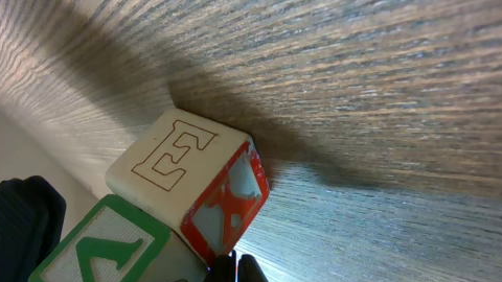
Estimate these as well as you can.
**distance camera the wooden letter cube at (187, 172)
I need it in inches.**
3.3 in.

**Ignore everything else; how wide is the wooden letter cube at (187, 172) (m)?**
0.039 m.

